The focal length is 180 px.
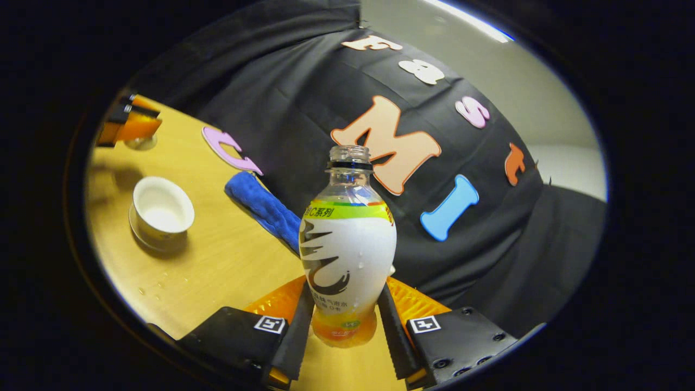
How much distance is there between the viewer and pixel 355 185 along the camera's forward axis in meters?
0.100

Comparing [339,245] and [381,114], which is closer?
[339,245]

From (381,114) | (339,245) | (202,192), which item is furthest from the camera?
(381,114)

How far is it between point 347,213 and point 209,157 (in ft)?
2.209

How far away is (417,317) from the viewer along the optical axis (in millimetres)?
70

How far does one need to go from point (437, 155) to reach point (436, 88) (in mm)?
480

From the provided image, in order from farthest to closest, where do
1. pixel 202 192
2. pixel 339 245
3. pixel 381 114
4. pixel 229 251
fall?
pixel 381 114
pixel 202 192
pixel 229 251
pixel 339 245

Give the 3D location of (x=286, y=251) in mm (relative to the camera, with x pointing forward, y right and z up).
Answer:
(460, -174, -169)

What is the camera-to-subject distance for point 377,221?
0.291ft

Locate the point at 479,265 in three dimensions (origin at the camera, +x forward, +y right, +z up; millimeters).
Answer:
(745, 779, -442)

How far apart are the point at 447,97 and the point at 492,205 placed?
2.466ft

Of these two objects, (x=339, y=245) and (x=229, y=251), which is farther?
(x=229, y=251)

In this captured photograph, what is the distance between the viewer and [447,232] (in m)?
0.780

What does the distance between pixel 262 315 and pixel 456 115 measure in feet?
3.572

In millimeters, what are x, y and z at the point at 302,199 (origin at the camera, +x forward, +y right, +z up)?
(793, -211, 2)

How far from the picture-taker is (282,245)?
46.7cm

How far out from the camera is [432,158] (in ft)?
2.410

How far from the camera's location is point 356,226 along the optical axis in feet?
0.276

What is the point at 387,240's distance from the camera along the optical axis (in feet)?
0.299

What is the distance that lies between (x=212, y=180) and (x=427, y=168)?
856mm

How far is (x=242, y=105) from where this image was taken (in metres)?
0.699

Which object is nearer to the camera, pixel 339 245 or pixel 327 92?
pixel 339 245

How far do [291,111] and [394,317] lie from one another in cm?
95.3
